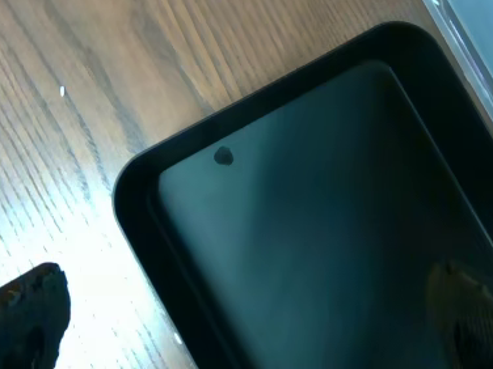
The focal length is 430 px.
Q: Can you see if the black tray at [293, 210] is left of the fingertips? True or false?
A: False
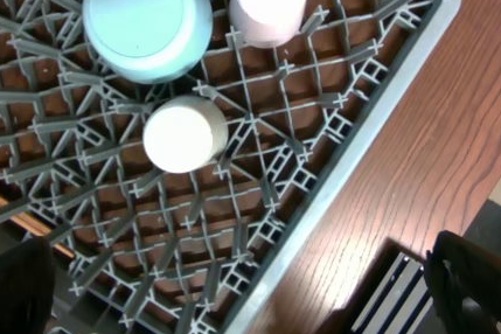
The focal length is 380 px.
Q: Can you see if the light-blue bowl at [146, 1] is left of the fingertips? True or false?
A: True
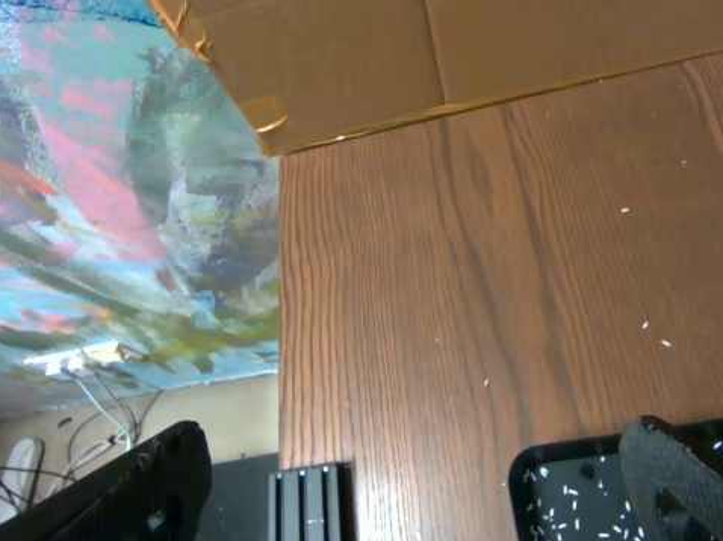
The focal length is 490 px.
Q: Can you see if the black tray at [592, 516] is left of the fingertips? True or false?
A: False
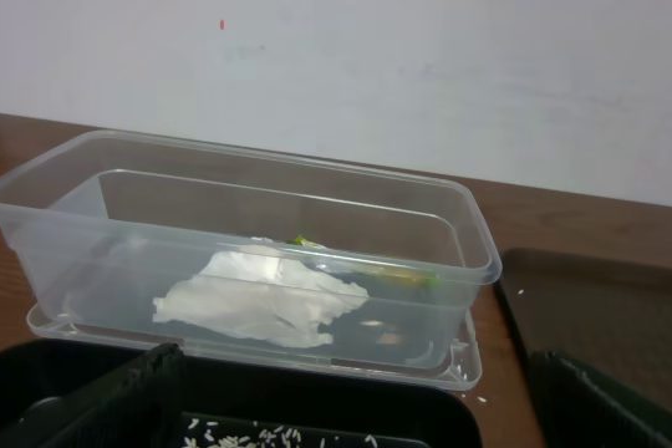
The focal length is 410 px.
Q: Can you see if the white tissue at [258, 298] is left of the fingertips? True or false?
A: True
